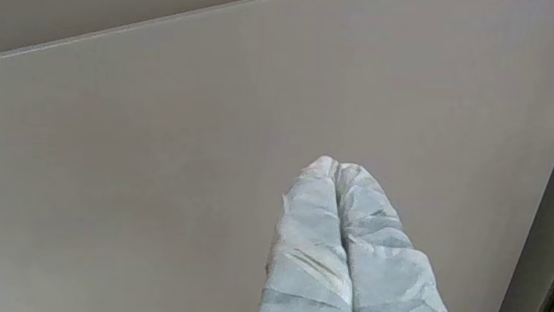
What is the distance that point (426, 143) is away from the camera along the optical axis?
40.6cm

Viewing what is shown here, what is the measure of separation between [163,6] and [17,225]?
12.7 cm

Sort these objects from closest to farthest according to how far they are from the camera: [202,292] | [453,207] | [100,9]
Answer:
[100,9], [202,292], [453,207]

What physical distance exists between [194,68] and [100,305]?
0.15 m

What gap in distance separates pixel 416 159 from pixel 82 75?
0.26 meters

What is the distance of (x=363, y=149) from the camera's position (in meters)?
0.37

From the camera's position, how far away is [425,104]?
37.9cm

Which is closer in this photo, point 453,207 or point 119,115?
point 119,115

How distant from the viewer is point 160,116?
27.1 centimetres

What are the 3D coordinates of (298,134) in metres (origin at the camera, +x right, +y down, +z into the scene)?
(0.014, -0.012, 0.329)

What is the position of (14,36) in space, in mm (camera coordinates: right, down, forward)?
(-109, -49, 229)

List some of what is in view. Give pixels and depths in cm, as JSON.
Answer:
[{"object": "beige cabinet panel", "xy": [55, 235], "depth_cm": 27.0}]

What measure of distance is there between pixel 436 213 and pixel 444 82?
0.14 metres

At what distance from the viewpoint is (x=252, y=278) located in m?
0.37

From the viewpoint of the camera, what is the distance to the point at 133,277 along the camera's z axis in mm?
310

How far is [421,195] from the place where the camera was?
0.44 m

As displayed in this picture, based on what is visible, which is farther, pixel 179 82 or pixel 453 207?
pixel 453 207

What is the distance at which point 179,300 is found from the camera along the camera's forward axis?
33.9cm
